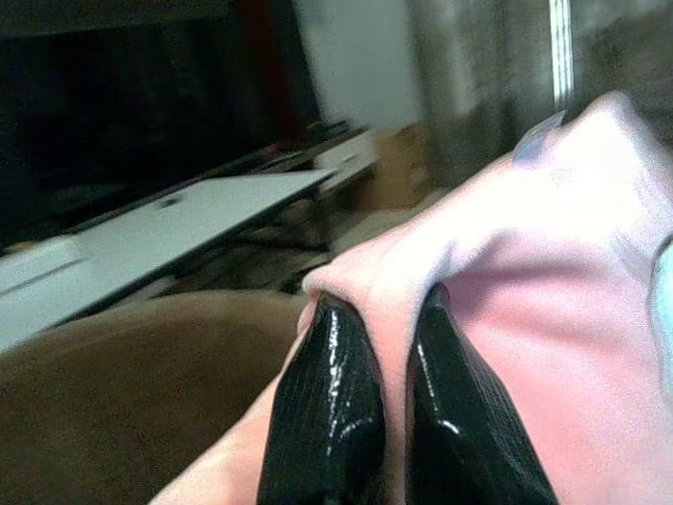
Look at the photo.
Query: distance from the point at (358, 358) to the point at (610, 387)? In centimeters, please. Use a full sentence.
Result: The real-world distance between the point at (358, 358) and the point at (610, 387) is approximately 7.8 cm.
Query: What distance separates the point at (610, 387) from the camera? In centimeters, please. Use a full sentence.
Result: The point at (610, 387) is at a depth of 10.6 cm.
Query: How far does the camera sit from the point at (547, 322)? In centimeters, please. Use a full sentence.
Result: From the lens, the point at (547, 322) is about 10.7 cm away.
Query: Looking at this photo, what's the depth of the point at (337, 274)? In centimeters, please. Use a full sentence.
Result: From the lens, the point at (337, 274) is about 8.4 cm away.
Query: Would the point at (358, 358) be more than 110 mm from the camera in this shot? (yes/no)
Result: no
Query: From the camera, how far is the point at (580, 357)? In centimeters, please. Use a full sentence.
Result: The point at (580, 357) is at a depth of 10.7 cm.
